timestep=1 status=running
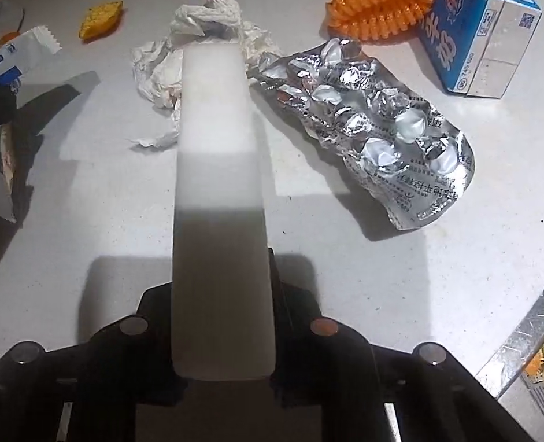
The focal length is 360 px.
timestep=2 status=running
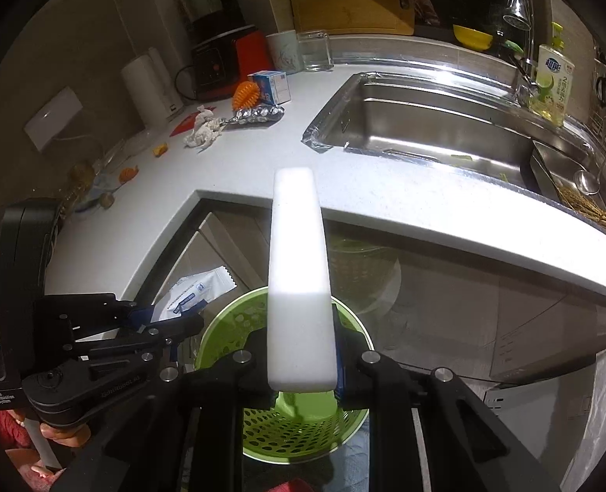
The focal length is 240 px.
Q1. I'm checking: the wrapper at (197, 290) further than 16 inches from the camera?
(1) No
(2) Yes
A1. (1) No

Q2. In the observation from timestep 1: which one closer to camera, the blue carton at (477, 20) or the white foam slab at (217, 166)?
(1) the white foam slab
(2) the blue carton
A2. (1) the white foam slab

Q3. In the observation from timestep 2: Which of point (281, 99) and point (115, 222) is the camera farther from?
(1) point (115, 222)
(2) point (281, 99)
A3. (2) point (281, 99)

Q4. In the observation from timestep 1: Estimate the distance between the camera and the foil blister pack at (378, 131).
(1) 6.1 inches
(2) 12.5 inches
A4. (1) 6.1 inches

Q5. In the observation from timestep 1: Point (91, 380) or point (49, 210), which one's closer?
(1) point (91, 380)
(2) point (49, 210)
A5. (1) point (91, 380)

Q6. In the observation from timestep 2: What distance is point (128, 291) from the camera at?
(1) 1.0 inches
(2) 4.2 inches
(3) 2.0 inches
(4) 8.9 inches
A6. (4) 8.9 inches

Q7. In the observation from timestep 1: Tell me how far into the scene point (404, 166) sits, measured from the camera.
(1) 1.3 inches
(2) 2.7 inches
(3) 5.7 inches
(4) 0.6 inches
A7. (3) 5.7 inches

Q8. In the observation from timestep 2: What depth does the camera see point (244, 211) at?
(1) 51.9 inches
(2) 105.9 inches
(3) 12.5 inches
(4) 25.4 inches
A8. (3) 12.5 inches

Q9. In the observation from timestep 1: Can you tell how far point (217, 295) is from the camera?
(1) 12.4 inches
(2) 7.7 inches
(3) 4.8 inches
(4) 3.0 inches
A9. (4) 3.0 inches

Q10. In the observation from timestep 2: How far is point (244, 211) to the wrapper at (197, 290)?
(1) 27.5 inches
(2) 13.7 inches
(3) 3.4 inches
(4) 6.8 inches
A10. (4) 6.8 inches

